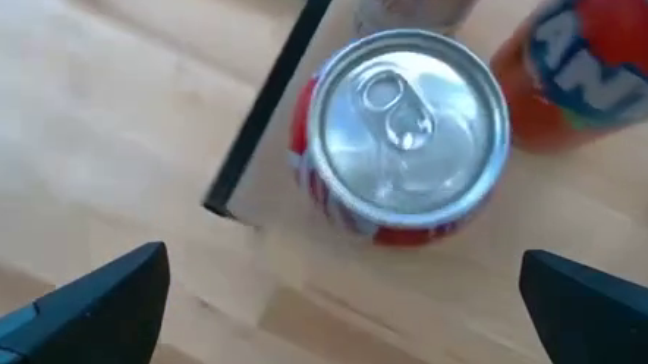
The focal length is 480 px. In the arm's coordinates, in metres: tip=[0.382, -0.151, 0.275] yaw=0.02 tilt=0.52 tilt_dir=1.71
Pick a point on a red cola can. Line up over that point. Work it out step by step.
Red cola can: at (400, 126)
Spot straight below the gripper: (345, 262)
Error right in the image: about 0.014 m
Error up in the image: about 0.038 m
Image right, in the arm's axes = (cos(yaw), sin(yaw)) = (cos(0.02), sin(0.02)) = (1.000, 0.020)
Image up, in the arm's axes = (-sin(yaw), cos(yaw)) = (-0.020, 1.000)
Move = error right * image right + error up * image up = 0.014 * (1.000, 0.020) + 0.038 * (-0.020, 1.000) = (0.013, 0.038) m
Target = tip + move = (0.382, -0.151) + (0.013, 0.038) = (0.395, -0.113) m
Length of the move = sqrt(0.013^2 + 0.038^2) = 0.040 m
Lined up before moving (within 0.02 m)? 0.040 >= 0.02, so no
